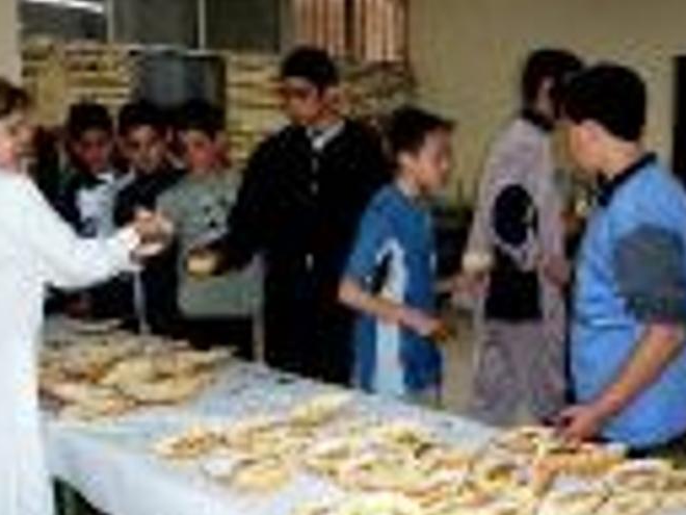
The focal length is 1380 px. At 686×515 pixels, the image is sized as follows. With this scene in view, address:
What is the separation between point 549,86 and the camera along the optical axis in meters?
4.64

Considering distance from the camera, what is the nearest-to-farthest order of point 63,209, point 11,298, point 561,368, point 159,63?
point 11,298
point 561,368
point 63,209
point 159,63

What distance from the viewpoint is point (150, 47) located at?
30.2 ft

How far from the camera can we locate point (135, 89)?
893 centimetres

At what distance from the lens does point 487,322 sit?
197 inches

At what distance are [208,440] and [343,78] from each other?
7416 millimetres

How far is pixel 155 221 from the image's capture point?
3.71 metres

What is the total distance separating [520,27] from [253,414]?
7.61 meters

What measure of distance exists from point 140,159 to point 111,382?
1.67 meters

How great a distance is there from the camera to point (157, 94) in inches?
363

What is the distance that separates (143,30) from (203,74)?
0.52 meters

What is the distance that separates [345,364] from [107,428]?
5.19 feet

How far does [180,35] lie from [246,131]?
2.74 ft

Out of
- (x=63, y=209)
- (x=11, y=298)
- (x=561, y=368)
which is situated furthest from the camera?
(x=63, y=209)

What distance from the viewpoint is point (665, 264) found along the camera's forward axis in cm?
304

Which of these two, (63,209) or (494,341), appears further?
(63,209)

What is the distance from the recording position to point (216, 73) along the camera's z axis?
31.6 feet

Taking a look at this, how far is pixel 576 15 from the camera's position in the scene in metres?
10.4

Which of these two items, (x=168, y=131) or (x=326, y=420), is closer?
(x=326, y=420)

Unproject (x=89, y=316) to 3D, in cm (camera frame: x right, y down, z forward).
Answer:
(-105, 24, 566)

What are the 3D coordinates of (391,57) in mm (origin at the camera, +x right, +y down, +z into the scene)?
(401, -1658, 11446)

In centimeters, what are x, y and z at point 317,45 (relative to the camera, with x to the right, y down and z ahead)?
(-19, -161, 1047)

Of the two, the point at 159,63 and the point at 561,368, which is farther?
the point at 159,63
